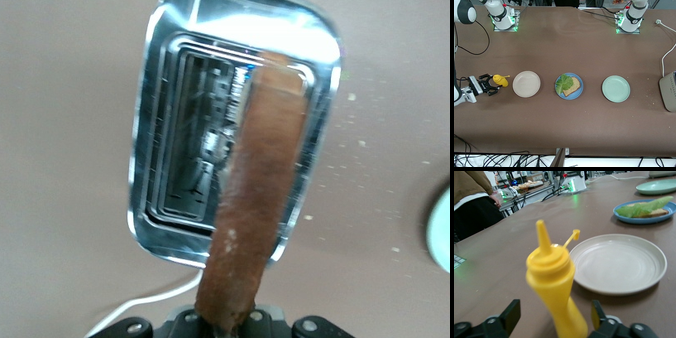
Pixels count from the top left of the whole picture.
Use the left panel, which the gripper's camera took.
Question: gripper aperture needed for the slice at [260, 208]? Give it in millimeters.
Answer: It measures about 18mm.

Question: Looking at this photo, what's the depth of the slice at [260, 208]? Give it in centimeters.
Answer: Somewhere near 8.6cm.

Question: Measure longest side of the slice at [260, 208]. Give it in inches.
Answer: I'd say 3.2in.

